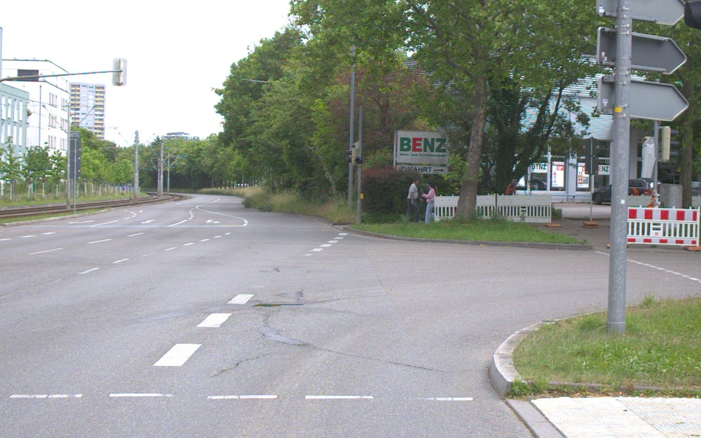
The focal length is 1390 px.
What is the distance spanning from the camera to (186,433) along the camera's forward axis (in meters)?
8.66

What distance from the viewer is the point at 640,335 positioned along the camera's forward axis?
13.0 meters

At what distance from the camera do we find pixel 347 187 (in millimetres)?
61126

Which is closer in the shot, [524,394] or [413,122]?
[524,394]

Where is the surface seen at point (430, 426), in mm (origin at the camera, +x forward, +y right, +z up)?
(9067, 518, -1343)

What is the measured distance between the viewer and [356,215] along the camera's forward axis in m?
53.3

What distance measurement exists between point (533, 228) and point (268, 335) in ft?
96.8

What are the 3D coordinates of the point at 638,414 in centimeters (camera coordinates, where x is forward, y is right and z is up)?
(939, 194, -131)

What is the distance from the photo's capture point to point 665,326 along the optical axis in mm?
14146

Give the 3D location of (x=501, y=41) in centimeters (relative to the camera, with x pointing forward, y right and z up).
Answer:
(4300, 466, 545)

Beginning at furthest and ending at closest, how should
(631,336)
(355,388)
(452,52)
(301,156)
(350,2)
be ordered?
1. (301,156)
2. (452,52)
3. (350,2)
4. (631,336)
5. (355,388)

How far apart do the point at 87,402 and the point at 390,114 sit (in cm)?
4919

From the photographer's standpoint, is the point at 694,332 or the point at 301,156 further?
the point at 301,156

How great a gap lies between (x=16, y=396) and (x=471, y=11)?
35.3 metres

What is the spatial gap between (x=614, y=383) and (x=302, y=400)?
7.49 ft

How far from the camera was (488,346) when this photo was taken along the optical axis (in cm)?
1328

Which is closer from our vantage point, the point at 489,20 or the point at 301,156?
the point at 489,20

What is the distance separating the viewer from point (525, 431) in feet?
29.2

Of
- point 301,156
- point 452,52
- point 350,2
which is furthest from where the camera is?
point 301,156

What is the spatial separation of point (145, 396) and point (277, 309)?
7.03 meters

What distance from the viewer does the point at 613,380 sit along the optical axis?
1031 cm

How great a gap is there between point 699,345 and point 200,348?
455 centimetres

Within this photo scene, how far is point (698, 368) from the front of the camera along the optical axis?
1093 centimetres
